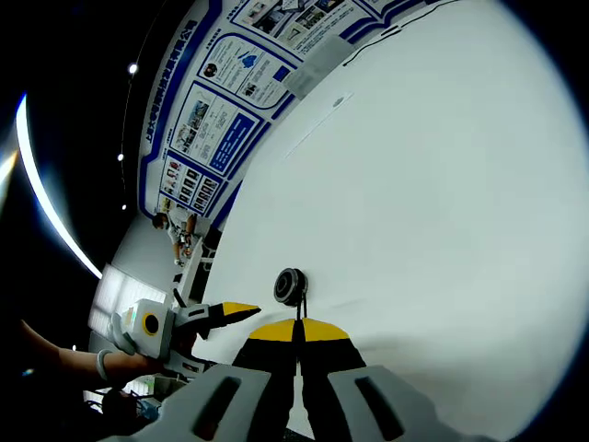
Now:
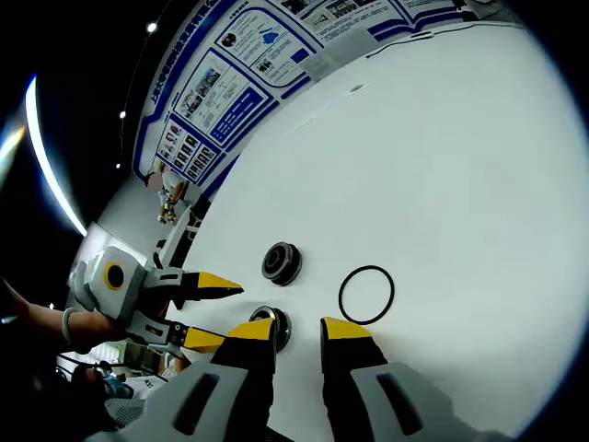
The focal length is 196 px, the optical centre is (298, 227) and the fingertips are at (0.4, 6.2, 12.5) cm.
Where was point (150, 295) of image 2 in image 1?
[180, 332]
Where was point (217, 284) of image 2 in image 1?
[239, 309]
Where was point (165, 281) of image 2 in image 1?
[193, 317]
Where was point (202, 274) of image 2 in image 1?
[226, 304]
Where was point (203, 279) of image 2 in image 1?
[227, 308]
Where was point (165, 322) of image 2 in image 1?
[200, 361]
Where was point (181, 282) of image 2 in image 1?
[208, 314]
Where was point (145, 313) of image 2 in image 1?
[181, 352]
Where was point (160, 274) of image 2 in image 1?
[188, 312]
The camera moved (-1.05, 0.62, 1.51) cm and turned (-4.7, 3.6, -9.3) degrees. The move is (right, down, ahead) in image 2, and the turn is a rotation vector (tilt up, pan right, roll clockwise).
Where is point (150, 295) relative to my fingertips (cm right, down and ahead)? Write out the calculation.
Same point in image 1: (180, 332)
Lens distortion: too large to triangulate
Estimated depth ~ 16.5 cm
Right of the camera ~ -16.7 cm
Down from the camera ~ 7.6 cm
Offset = (right, down, depth) - fingertips = (-16.7, 7.6, 16.5) - (0.4, 6.2, 12.5) = (-17.1, 1.4, 4.0) cm
If I closed now, would that point be between the fingertips? no
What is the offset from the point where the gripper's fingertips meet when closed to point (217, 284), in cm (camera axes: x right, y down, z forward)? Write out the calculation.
Same point in image 1: (239, 309)
Lens distortion: small
With the camera's turn undone = (239, 309) rotated by (4.7, -3.6, 9.3) degrees = (216, 281)
Shift in y = 281 - 284 = -3 px, too small to triangulate
Estimated depth ~ 17.7 cm
Right of the camera ~ -8.0 cm
Down from the camera ~ 5.7 cm
Offset = (right, down, depth) - fingertips = (-8.0, 5.7, 17.7) - (0.4, 6.2, 12.5) = (-8.4, -0.5, 5.2) cm
If I closed now, would that point be between the fingertips? no
